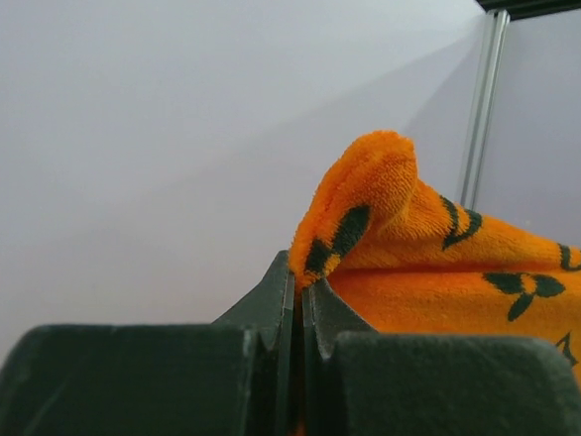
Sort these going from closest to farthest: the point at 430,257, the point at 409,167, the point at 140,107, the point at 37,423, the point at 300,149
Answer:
the point at 37,423 → the point at 409,167 → the point at 430,257 → the point at 140,107 → the point at 300,149

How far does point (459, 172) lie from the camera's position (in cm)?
71.7

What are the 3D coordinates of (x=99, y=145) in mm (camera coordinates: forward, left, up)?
(287, 141, 54)

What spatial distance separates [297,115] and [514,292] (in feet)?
1.016

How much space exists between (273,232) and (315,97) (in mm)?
161

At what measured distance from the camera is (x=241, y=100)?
370 millimetres

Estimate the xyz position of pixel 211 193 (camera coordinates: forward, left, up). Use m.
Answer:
(0.362, 0.073, 0.023)

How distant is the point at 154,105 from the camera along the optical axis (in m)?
0.312

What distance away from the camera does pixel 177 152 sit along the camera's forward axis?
33.2cm

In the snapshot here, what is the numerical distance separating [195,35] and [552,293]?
316mm

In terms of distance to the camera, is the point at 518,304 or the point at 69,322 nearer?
the point at 518,304

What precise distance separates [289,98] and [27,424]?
0.408 metres

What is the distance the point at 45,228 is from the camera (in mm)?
269

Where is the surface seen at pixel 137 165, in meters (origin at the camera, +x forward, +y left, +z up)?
(0.309, 0.121, 0.041)

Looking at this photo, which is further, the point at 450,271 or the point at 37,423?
the point at 450,271

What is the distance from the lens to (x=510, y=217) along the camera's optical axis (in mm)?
690

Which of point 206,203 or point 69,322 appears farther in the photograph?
point 206,203

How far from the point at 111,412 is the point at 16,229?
0.927 feet

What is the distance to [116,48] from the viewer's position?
28.5cm

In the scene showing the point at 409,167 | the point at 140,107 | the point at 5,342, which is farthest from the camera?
the point at 140,107

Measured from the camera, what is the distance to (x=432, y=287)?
6.11 inches

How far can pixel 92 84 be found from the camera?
0.278 metres

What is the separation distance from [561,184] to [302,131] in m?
0.493
